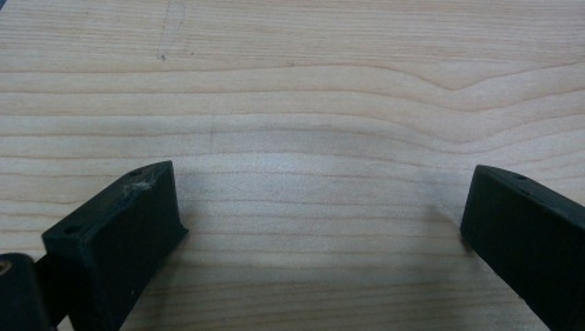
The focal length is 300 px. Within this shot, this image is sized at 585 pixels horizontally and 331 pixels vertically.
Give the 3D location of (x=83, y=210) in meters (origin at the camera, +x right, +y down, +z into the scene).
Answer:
(-0.042, 0.009, 0.061)

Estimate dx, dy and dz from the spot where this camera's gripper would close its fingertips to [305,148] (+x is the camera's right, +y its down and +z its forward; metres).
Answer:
(-0.006, -0.013, -0.006)

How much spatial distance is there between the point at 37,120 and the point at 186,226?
73 mm

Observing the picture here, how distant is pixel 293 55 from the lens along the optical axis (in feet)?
0.41

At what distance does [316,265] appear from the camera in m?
0.09

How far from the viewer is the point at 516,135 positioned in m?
0.11

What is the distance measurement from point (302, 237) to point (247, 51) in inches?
3.18

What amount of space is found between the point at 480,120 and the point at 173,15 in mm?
137

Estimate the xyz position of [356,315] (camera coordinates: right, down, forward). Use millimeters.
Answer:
(19, 42, 84)

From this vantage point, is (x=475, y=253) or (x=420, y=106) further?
(x=420, y=106)

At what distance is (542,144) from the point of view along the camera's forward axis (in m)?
0.11

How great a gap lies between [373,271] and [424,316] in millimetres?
18

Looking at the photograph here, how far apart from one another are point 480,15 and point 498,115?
5.6cm

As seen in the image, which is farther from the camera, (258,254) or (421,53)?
(421,53)

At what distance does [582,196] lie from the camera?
0.10 m

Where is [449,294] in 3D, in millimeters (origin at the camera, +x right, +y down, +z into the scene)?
(46, 38, 86)

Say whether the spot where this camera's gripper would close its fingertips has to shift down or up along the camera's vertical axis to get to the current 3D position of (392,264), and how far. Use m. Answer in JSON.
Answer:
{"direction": "down", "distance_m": 0.023}

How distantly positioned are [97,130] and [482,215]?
0.415 ft

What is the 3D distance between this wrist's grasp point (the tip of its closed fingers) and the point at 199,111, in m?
0.05

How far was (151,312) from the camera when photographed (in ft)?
0.28

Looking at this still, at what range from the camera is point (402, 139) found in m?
0.11

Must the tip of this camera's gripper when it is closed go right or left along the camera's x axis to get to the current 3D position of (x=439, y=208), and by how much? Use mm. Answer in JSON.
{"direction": "right", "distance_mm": 38}

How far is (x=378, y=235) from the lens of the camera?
0.09 meters

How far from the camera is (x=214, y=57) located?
0.407 feet

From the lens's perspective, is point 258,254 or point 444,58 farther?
point 444,58
